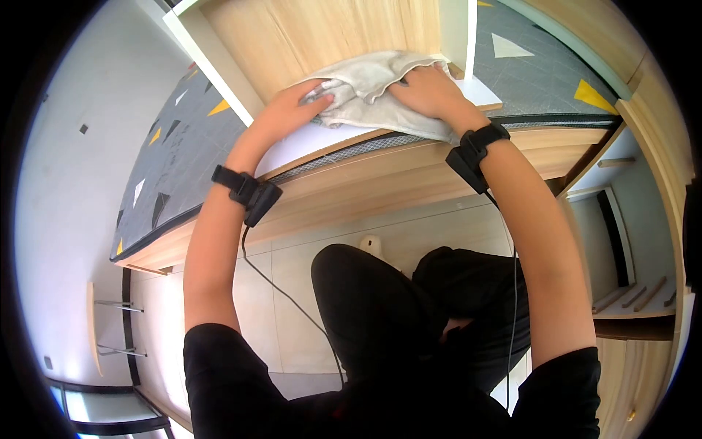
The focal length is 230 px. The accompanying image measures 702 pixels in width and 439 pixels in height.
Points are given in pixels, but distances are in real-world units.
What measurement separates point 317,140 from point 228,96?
14.5cm

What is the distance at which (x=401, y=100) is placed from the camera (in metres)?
0.260

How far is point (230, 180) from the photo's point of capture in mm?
231

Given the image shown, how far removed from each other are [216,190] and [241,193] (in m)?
0.032

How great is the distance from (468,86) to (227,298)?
474 millimetres

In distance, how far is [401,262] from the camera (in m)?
0.710

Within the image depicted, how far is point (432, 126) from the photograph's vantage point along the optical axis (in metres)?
0.265

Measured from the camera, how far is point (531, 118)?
239mm

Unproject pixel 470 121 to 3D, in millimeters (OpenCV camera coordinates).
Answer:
(124, -127, 205)

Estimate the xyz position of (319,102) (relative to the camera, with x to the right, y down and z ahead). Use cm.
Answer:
(-5.4, -18.5, 27.2)

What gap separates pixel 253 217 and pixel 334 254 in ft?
0.717

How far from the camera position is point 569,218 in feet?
1.413

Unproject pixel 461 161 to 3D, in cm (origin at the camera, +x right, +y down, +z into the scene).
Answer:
(13.3, -9.6, 26.0)

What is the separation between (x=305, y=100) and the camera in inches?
11.11

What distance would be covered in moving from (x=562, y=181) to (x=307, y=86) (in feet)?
2.493

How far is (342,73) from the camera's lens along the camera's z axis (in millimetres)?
260

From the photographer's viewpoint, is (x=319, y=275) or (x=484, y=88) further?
(x=319, y=275)

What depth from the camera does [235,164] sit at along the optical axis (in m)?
0.236

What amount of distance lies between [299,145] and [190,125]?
1.979ft
